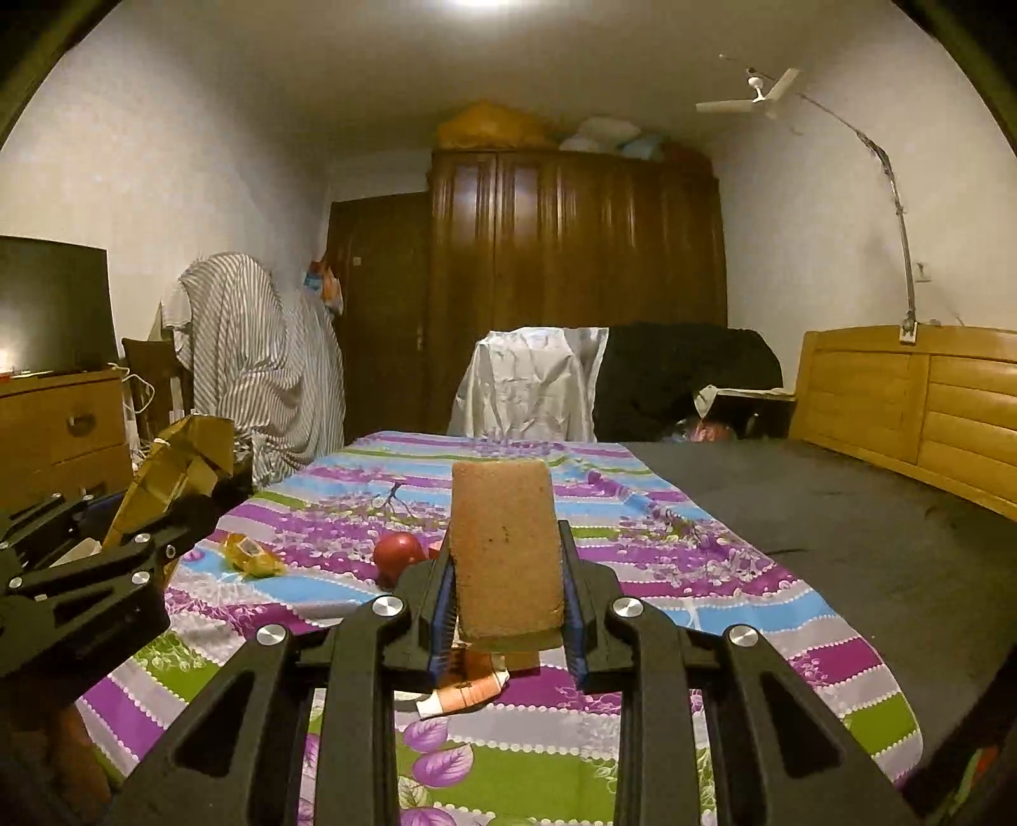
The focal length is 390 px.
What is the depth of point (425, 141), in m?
2.27
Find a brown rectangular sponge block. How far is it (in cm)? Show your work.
Position in the image: (506, 553)
Edge pixels: (452, 559), (561, 553)
Size in pixels = √((561 − 452)² + (559 − 553)²) = 109 px
Actual size ≈ 2.8 cm
Distance from the camera = focal length × actual size / size in pixels = 390 × 2.8 / 109 = 10.0 cm
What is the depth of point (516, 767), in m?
0.19
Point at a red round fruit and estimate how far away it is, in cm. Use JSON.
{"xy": [398, 553], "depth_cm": 44.8}
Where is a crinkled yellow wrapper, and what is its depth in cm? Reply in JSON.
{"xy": [248, 553], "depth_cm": 41.2}
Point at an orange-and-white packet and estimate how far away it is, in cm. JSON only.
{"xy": [468, 690], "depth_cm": 26.5}
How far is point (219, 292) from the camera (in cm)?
124.0
